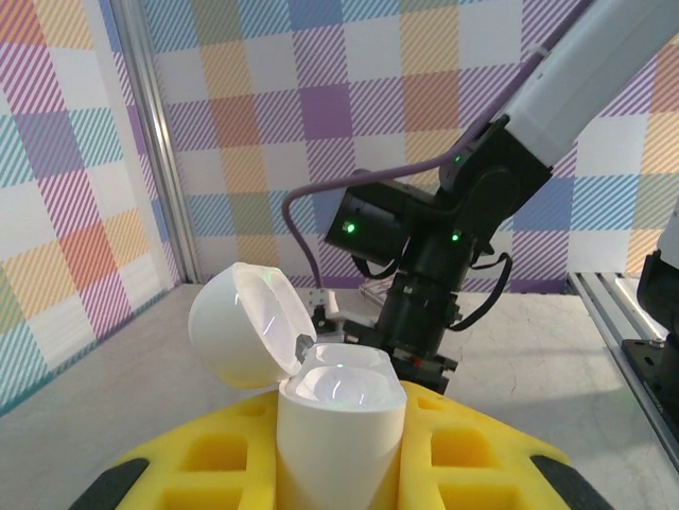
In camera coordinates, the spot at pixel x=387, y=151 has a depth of 71.4 centimetres.
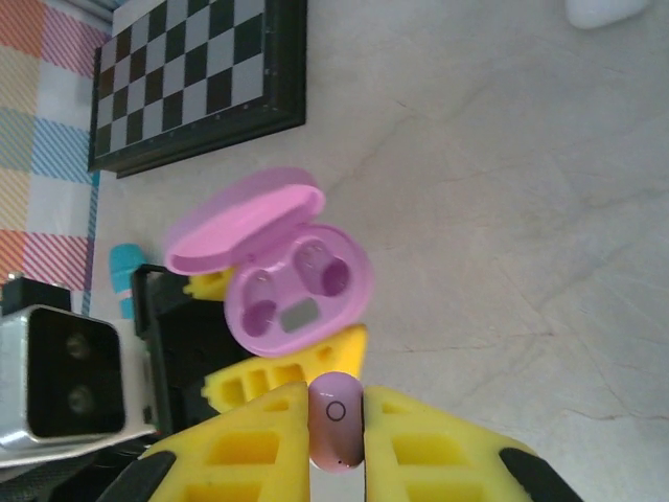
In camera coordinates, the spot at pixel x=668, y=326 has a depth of 22.1 centimetres.
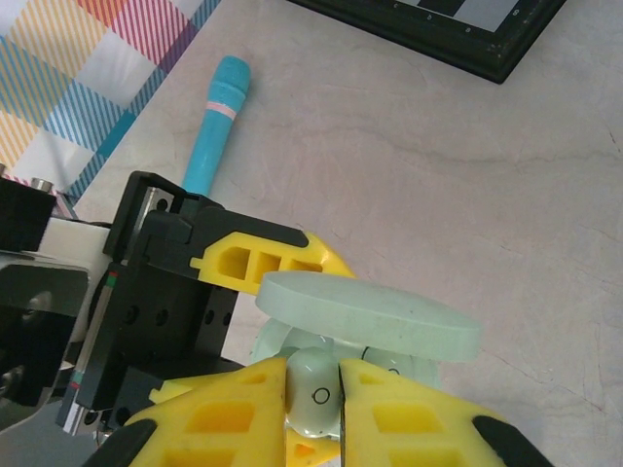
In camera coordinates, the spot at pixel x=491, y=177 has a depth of 32.8 centimetres.
